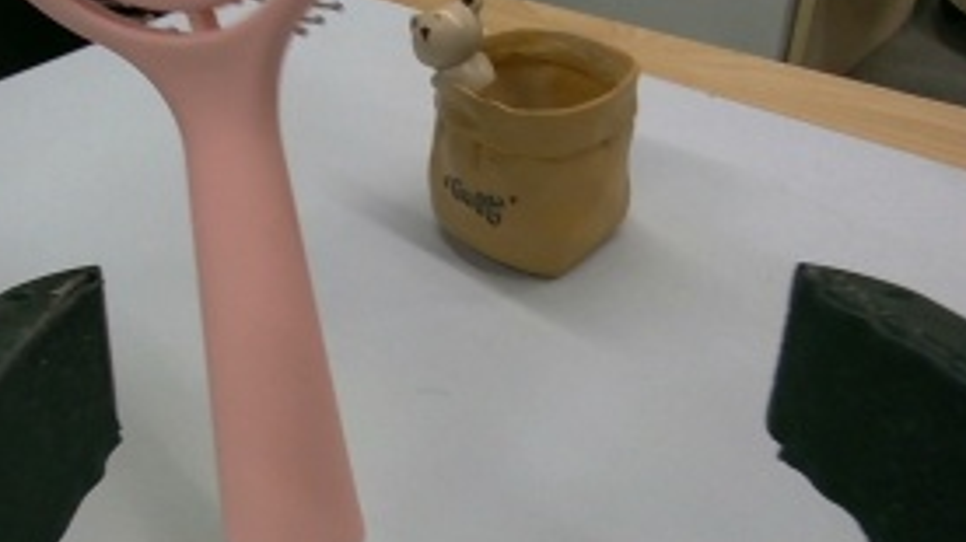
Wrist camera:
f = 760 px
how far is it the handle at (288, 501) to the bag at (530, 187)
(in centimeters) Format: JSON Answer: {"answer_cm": 17.0}
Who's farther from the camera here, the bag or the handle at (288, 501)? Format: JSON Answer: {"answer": "bag"}
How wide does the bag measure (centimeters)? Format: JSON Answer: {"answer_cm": 7.2}
